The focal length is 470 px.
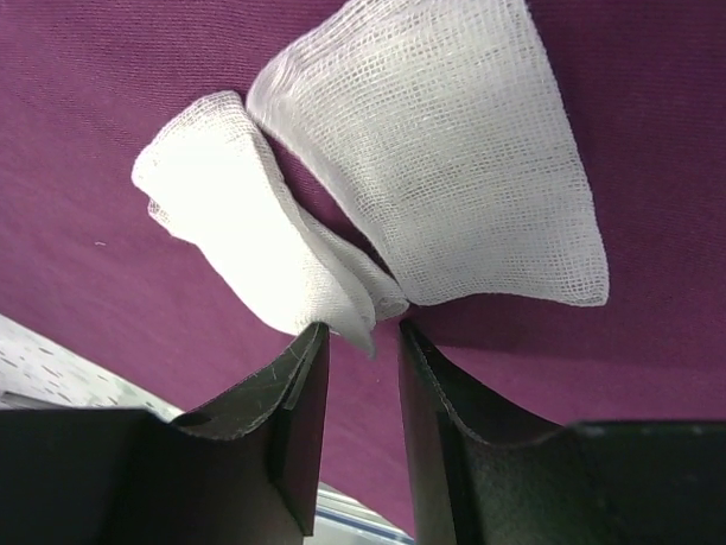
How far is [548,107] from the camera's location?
0.07 meters

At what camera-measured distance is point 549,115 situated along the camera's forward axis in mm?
75

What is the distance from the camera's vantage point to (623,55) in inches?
2.63

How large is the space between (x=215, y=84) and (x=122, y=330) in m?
0.19

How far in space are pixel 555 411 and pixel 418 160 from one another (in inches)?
3.86

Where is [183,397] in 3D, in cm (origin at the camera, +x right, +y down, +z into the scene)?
(-11.8, 8.2, 30.4)

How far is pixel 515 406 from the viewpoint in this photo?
0.265 feet

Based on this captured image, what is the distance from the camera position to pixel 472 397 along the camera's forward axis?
8.6 cm

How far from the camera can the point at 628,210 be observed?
8.4cm

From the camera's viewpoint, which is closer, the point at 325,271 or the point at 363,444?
the point at 325,271

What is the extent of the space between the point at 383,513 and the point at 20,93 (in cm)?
31.1

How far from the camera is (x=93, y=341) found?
0.29m

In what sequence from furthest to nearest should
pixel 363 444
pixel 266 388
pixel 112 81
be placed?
1. pixel 363 444
2. pixel 112 81
3. pixel 266 388

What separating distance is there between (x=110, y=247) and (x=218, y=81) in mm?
110

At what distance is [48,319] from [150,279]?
0.16 meters

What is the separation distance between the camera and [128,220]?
0.528ft

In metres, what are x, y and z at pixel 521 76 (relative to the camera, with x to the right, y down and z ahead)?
(0.025, -0.030, 0.072)

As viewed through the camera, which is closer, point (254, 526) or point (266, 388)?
point (254, 526)

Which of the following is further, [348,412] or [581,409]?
[348,412]

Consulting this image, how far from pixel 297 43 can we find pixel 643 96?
0.190 ft

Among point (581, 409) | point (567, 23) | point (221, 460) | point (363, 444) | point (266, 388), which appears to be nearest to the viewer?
point (221, 460)

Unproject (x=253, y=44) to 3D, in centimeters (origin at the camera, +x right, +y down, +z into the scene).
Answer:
(-2.1, -4.4, 9.0)

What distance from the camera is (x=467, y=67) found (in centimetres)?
7.3
